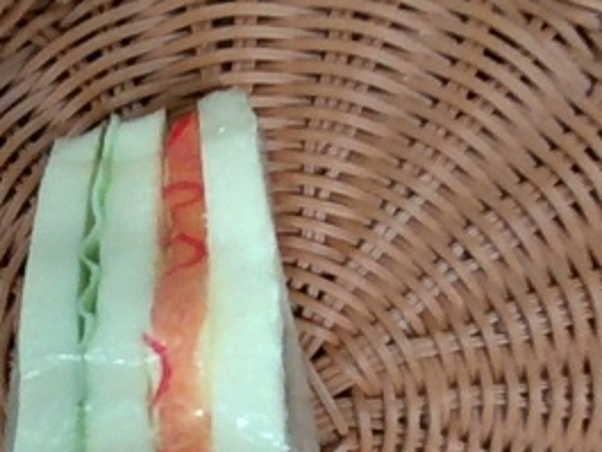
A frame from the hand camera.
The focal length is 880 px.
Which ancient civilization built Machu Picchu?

The Inca

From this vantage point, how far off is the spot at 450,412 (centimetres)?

The camera is 22.2 centimeters from the spot at 450,412.

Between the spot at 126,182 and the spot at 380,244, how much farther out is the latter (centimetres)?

Around 3.2 centimeters deeper.

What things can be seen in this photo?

A wrapped sandwich-like item and a woven surface

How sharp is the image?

Somewhat soft and low resolution

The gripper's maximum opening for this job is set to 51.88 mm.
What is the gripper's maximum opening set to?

51.88 mm

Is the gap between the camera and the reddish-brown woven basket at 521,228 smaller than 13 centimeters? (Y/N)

N.

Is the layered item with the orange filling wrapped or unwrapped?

It appears to be wrapped in clear plastic.

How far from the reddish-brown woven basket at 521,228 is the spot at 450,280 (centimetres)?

Straight line: 1.9 centimeters.

